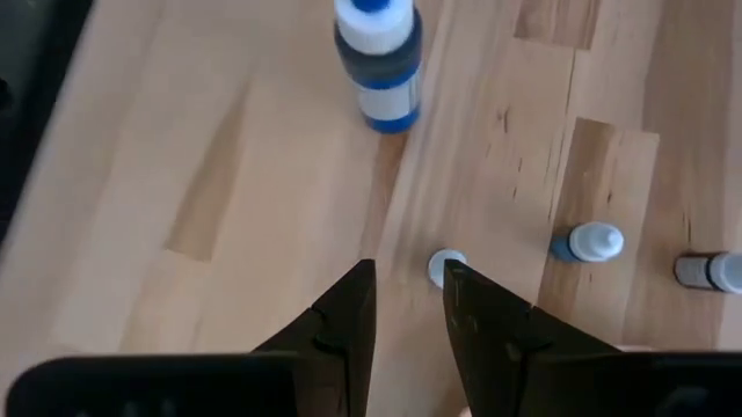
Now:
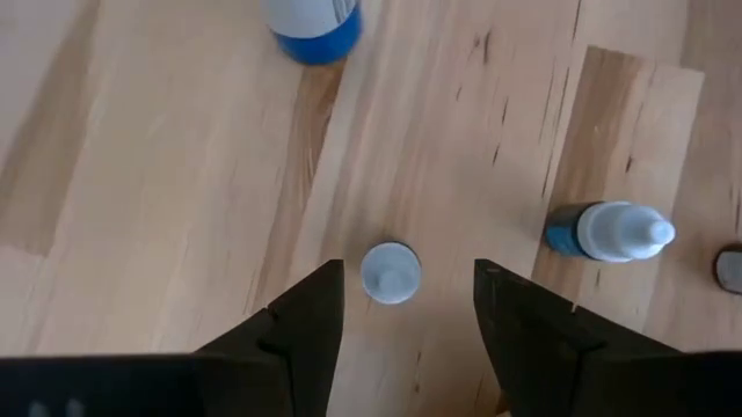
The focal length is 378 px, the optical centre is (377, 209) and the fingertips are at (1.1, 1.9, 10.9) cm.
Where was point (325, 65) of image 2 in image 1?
[395, 134]
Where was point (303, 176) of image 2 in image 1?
[381, 207]
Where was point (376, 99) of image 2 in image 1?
[430, 156]
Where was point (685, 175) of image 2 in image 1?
[650, 204]
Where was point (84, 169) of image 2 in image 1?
[234, 206]
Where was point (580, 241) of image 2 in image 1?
[572, 249]
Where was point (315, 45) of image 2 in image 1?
[392, 124]
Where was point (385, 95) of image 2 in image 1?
[436, 154]
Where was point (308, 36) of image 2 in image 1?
[389, 119]
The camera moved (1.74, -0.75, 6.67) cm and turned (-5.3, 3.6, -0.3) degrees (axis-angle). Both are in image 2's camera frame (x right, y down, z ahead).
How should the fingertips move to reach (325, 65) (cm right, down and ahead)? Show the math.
Same point in image 1: (395, 134)
Lens distortion: small
Corrected for the turn = (395, 134) rotated by (5.3, -3.6, 0.3) degrees = (372, 97)
Disparity in x = 372 − 325 = 47 px
Pixels from centre = 372 − 377 = -5 px
Depth = (focal length × move right − pixels from centre × move ahead) ÷ disparity = (378 × 1.74 − (-5) × 6.67) ÷ 47 = (657.72 − (-33.35)) ÷ 47 = 691.07 ÷ 47 = 14.7 cm
Right of the camera = (x − centre x) × depth ÷ focal length = (325 − 377) × 14.7 ÷ 378 = -2.0 cm
Down from the camera = (y − centre y) × depth ÷ focal length = (65 − 209) × 14.7 ÷ 378 = -5.6 cm
Offset = (right, down, depth) − fingertips = (-2.0, -5.6, 14.7) − (1.1, 1.9, 10.9) = (-3.1, -7.5, 3.8) cm
Between the fingers? no
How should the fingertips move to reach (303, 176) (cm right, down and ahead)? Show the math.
Same point in image 1: (381, 207)
Lens distortion: small
Corrected for the turn = (381, 207) rotated by (5.3, -3.6, 0.3) degrees = (357, 172)
Disparity in x = 357 − 303 = 54 px
Pixels from centre = 357 − 377 = -20 px
Depth = (focal length × move right − pixels from centre × move ahead) ÷ disparity = (378 × 1.74 − (-20) × 6.67) ÷ 54 = (657.72 − (-133.4)) ÷ 54 = 791.12 ÷ 54 = 14.7 cm
Right of the camera = (x − centre x) × depth ÷ focal length = (303 − 377) × 14.7 ÷ 378 = -2.9 cm
Down from the camera = (y − centre y) × depth ÷ focal length = (176 − 209) × 14.7 ÷ 378 = -1.3 cm
Offset = (right, down, depth) − fingertips = (-2.9, -1.3, 14.7) − (1.1, 1.9, 10.9) = (-4.0, -3.2, 3.8) cm
Between the fingers? no
